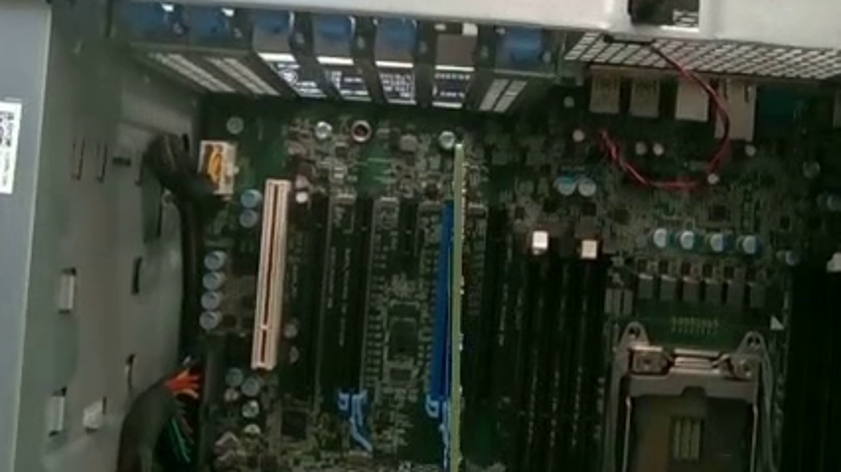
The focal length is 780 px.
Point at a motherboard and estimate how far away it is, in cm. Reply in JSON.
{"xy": [618, 241], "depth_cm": 36.3}
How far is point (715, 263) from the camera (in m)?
0.362
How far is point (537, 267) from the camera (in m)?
0.361
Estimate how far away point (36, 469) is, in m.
0.235
